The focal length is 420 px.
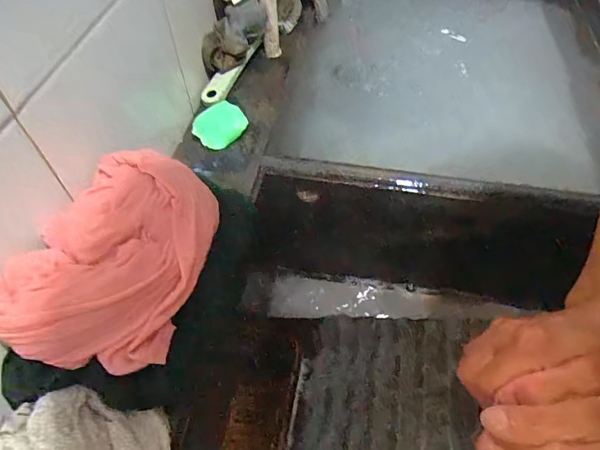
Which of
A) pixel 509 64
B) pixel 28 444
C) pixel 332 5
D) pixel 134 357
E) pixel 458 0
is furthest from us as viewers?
pixel 509 64

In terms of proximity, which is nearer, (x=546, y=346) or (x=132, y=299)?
(x=132, y=299)

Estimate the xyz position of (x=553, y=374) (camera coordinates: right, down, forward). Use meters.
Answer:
(0.163, 0.096, 0.269)

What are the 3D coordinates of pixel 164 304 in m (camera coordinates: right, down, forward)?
(-0.082, 0.049, 0.255)

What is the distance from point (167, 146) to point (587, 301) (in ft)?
1.277

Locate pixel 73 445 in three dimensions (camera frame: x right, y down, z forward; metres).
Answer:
(-0.121, 0.117, 0.223)

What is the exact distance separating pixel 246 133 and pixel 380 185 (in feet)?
0.503

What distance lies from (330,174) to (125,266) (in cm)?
23.8

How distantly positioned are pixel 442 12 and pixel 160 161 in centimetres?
79.5

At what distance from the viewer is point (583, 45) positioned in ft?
3.102

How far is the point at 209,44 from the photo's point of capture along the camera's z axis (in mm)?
491

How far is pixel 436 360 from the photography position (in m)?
0.390

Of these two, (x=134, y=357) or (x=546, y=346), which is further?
(x=546, y=346)

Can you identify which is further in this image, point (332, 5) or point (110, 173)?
point (332, 5)

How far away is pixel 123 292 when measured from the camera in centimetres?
23.8

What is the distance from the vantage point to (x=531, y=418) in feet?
0.854

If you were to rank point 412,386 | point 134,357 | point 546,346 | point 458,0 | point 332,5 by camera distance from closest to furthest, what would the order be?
point 134,357
point 546,346
point 412,386
point 332,5
point 458,0

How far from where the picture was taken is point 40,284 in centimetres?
22.9

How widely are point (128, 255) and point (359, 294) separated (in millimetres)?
346

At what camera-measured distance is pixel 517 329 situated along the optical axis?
29.7 cm

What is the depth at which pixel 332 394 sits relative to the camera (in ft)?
1.321

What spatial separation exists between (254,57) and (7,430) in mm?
445

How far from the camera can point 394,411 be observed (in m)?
0.377
